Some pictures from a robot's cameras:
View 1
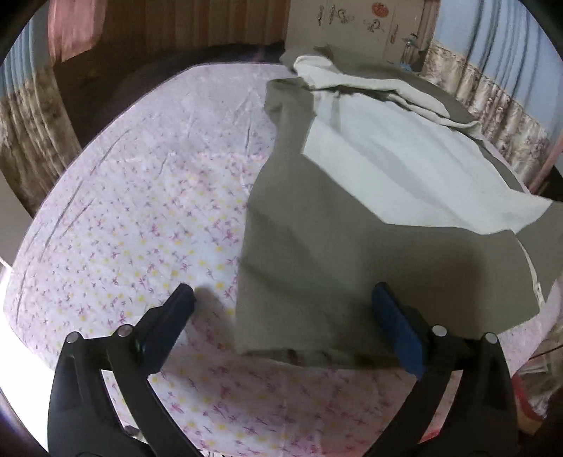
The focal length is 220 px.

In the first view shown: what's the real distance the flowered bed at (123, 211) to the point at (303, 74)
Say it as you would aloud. thirty-seven centimetres
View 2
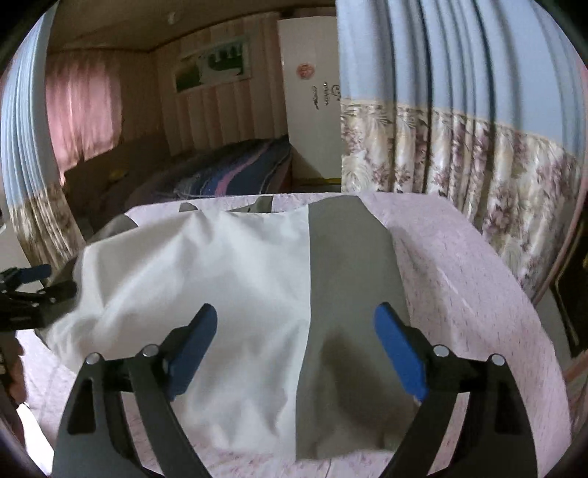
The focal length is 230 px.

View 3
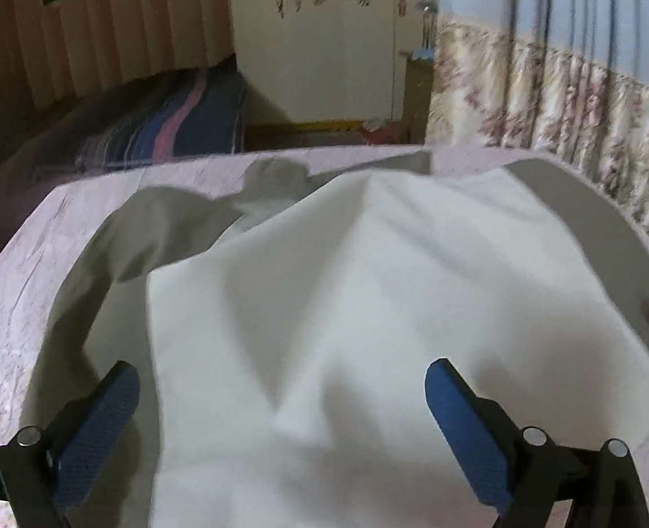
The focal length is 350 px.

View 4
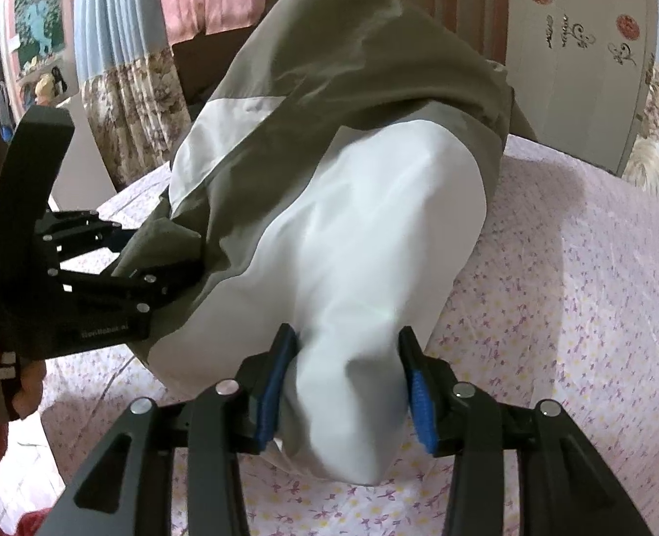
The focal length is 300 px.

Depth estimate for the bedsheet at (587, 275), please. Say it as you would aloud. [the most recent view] eighteen centimetres
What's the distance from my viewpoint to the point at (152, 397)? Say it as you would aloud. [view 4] sixteen centimetres
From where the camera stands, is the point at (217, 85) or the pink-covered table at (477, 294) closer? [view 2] the pink-covered table at (477, 294)
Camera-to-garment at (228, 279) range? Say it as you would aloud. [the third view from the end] twenty-four centimetres
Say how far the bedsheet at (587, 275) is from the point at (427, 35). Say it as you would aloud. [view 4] twenty-three centimetres
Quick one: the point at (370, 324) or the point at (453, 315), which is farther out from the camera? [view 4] the point at (453, 315)
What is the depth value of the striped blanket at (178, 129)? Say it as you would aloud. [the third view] one hundred twenty-six centimetres
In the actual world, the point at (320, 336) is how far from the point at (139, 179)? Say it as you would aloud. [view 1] nineteen centimetres
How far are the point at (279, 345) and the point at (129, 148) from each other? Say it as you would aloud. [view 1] twenty-five centimetres
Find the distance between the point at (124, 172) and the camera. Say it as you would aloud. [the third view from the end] two hundred twenty-six centimetres
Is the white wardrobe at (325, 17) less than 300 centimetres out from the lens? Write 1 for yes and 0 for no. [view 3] 1
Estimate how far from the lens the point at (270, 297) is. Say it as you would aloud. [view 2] twenty-two centimetres
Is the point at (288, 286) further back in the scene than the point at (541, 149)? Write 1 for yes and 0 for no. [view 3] 0
